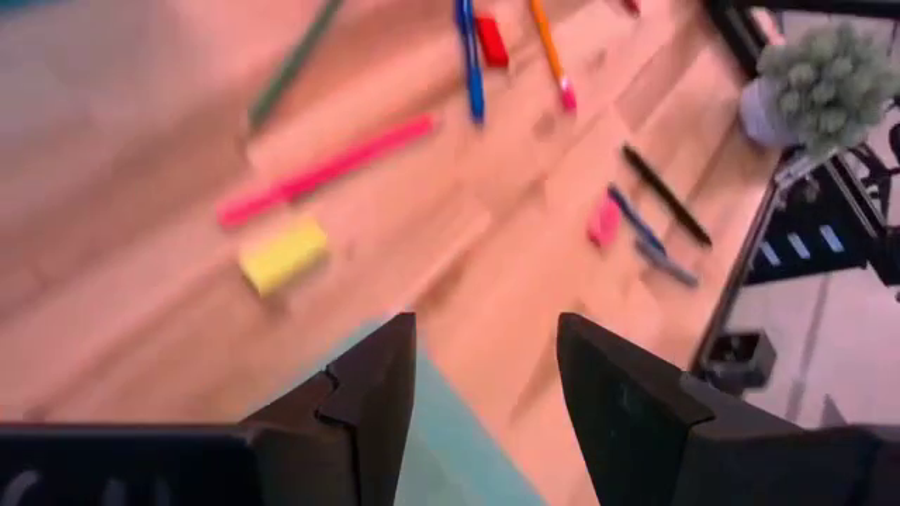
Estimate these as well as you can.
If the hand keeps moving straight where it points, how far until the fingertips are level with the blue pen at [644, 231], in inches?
Looks like 12 inches.
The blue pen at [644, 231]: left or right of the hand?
The answer is right.
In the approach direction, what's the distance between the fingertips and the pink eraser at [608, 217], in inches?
Around 12 inches to go.
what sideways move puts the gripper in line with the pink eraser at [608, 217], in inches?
Probably 5 inches right.
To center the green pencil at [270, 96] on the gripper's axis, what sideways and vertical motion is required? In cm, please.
The gripper should go 12 centimeters left and 5 centimeters up.
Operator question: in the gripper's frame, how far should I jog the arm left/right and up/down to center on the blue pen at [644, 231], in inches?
To line the gripper up with the blue pen at [644, 231] in its own frame, it should move 7 inches right and 3 inches down.
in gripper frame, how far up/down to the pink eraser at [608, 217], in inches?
In the gripper frame, the vertical correction needed to align with the pink eraser at [608, 217] is 2 inches down.
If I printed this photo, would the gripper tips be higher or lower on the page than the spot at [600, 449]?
In the photo, the gripper tips appear higher than the spot at [600, 449].
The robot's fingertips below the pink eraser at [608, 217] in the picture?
Yes.
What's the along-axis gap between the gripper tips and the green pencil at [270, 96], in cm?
Roughly 20 centimeters ahead of the tips.
